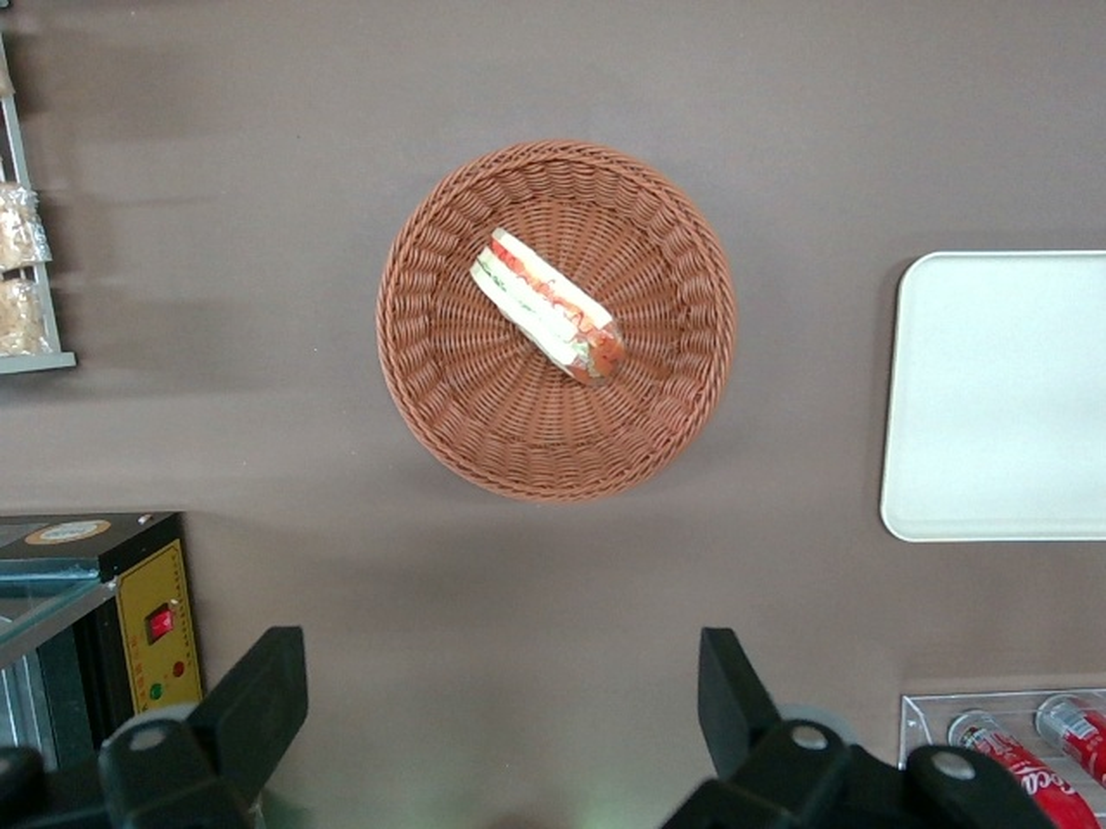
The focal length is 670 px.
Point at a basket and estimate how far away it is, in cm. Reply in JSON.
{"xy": [450, 406], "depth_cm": 59.3}
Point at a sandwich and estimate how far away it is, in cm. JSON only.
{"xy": [548, 308], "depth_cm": 49.4}
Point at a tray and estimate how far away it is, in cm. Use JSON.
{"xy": [1004, 396], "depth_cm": 60.9}
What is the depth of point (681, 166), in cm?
57.5
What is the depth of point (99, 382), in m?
0.61
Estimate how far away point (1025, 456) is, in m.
0.62
